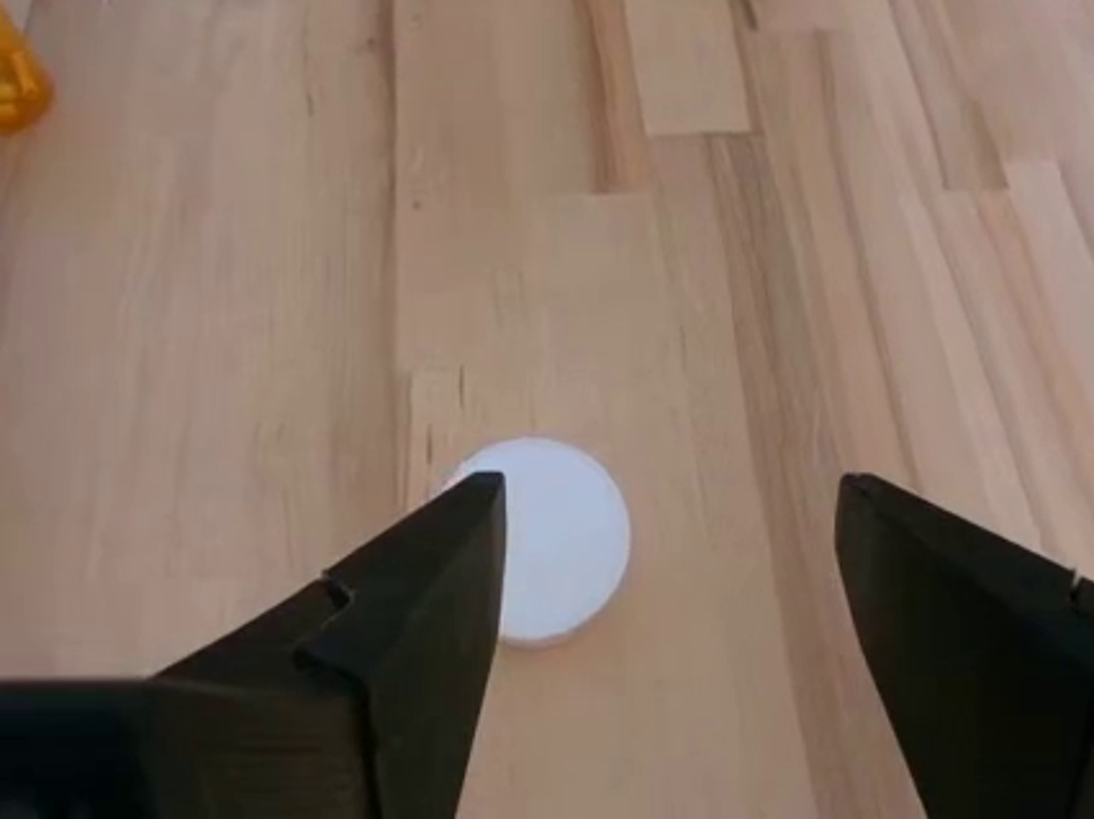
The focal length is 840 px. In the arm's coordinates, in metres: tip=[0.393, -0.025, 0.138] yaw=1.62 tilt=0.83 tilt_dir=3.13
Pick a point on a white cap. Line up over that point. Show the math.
White cap: at (566, 507)
Going straight down, the gripper lands at: (605, 656)
Offset right in the image ≈ -0.014 m
Offset up in the image ≈ 0.024 m
Image right, in the arm's axes = (cos(yaw), sin(yaw)) = (cos(1.62), sin(1.62)) = (-0.049, 0.999)
Image up, in the arm's axes = (-sin(yaw), cos(yaw)) = (-0.999, -0.049)
Move = offset right · image right + offset up · image up = -0.014 · (-0.049, 0.999) + 0.024 · (-0.999, -0.049) = (-0.023, -0.015) m
Goal = tip + move = (0.393, -0.025) + (-0.023, -0.015) = (0.370, -0.040) m
Length of the move = √((-0.023)² + (-0.015)²) = 0.027 m
Already lined up (within 0.02 m)? 0.027 ≥ 0.02, so no
